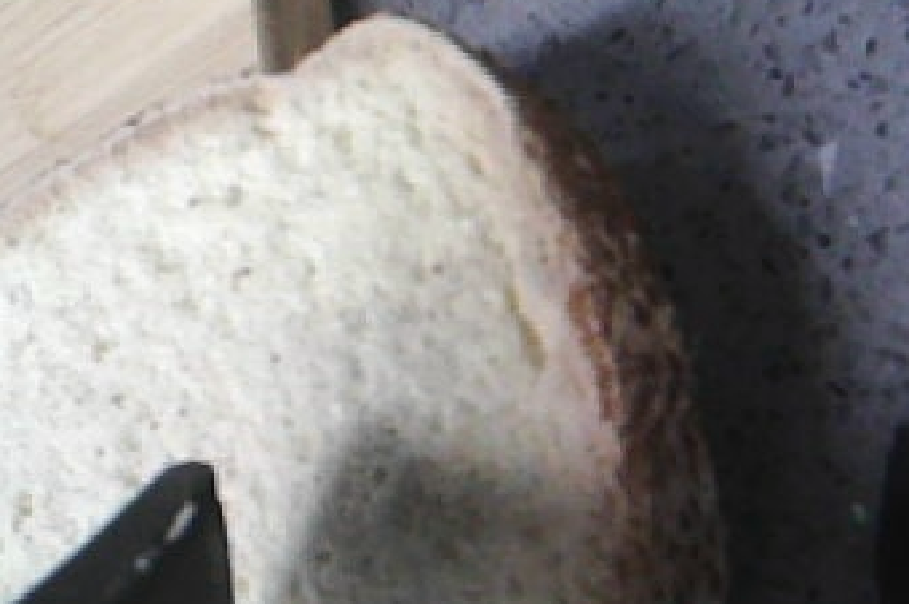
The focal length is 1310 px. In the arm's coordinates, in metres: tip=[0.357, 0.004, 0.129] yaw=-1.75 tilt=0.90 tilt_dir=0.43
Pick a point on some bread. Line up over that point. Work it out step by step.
Bread: pixel (348, 281)
Going straight down, the gripper lands at: (573, 547)
Gap right in the picture ≈ -0.027 m
Gap up in the picture ≈ 0.029 m
Picture right, in the arm's axes = (cos(yaw), sin(yaw)) = (cos(-1.75), sin(-1.75)) = (-0.178, -0.984)
Picture up, in the arm's axes = (-sin(yaw), cos(yaw)) = (0.984, -0.178)
Move = gap right × picture right + gap up × picture up = -0.027 × (-0.178, -0.984) + 0.029 × (0.984, -0.178) = (0.033, 0.021) m
Goal = tip + move = (0.357, 0.004) + (0.033, 0.021) = (0.390, 0.025) m
Distance to move = √(0.033² + 0.021²) = 0.039 m
Lined up already (within 0.02 m)? 0.039 ≥ 0.02, so no
